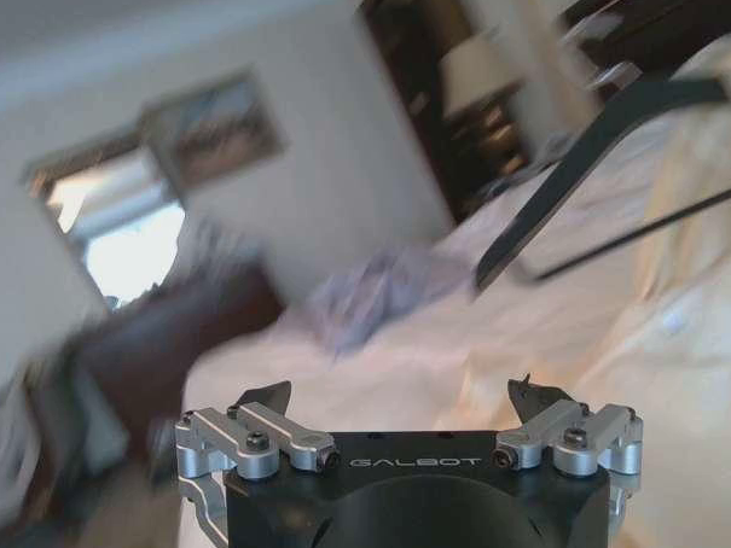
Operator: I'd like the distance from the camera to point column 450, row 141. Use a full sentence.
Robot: Point column 450, row 141 sits 371.4 centimeters from the camera.
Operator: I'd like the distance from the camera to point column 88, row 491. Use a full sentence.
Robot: Point column 88, row 491 sits 289.8 centimeters from the camera.
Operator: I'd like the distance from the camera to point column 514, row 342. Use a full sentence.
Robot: Point column 514, row 342 sits 63.2 centimeters from the camera.
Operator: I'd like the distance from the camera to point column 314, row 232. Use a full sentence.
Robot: Point column 314, row 232 sits 355.1 centimeters from the camera.
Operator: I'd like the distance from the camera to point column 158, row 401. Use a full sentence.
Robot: Point column 158, row 401 sits 272.3 centimeters from the camera.
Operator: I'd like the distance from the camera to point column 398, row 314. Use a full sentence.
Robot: Point column 398, row 314 sits 101.6 centimeters from the camera.
